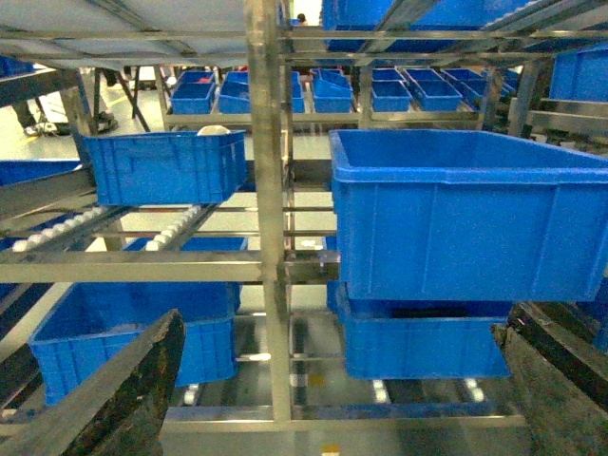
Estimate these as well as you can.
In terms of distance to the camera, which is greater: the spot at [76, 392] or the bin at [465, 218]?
The bin at [465, 218]
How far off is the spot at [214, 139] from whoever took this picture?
87.4 cm
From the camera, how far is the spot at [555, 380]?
8.2 cm
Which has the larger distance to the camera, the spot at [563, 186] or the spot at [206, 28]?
The spot at [206, 28]
